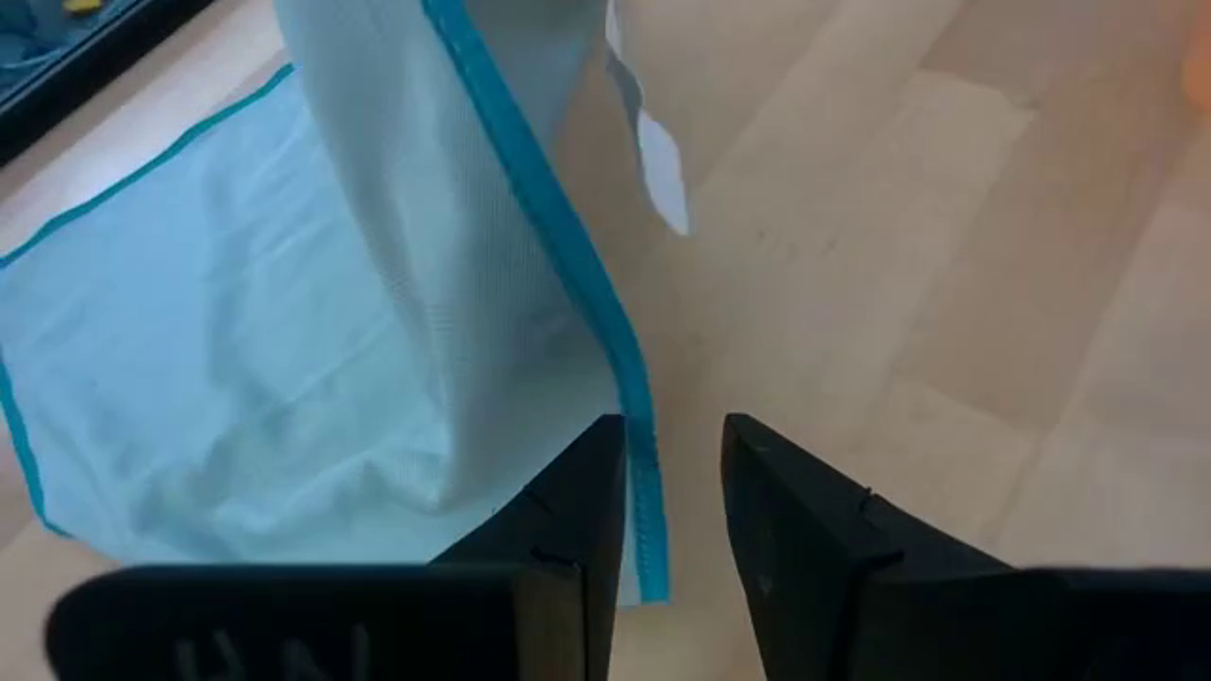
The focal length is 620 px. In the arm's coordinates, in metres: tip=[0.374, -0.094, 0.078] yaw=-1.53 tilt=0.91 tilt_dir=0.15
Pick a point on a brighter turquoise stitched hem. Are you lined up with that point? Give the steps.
Brighter turquoise stitched hem: at (69, 216)
Going straight down, the gripper lands at: (687, 561)
Error right in the image ~ -0.312 m
Error up in the image ~ 0.184 m
Image right, in the arm's axes = (cos(yaw), sin(yaw)) = (cos(-1.53), sin(-1.53)) = (0.041, -0.999)
Image up, in the arm's axes = (-sin(yaw), cos(yaw)) = (0.999, 0.041)
Move = error right * image right + error up * image up = -0.312 * (0.041, -0.999) + 0.184 * (0.999, 0.041) = (0.171, 0.319) m
Target = tip + move = (0.374, -0.094) + (0.171, 0.319) = (0.545, 0.225) m
Distance to move = sqrt(0.171**2 + 0.319**2) = 0.362 m
Lined up (within 0.02 m)? 0.362 >= 0.02, so no
